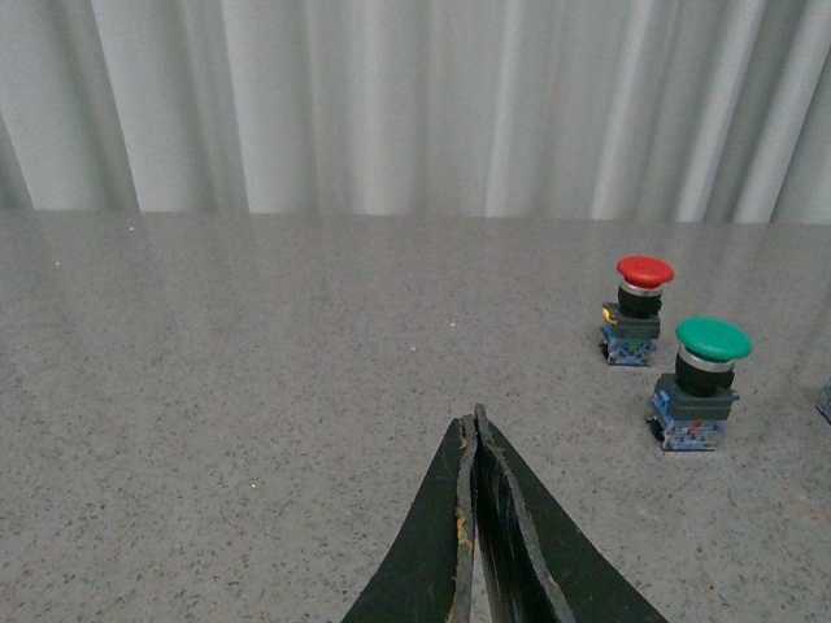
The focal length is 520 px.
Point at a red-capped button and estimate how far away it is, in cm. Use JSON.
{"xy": [644, 271], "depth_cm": 35.5}
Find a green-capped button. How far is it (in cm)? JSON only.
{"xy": [710, 338], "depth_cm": 28.5}
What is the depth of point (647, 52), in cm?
59.8
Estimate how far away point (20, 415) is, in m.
0.332
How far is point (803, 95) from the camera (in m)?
0.612
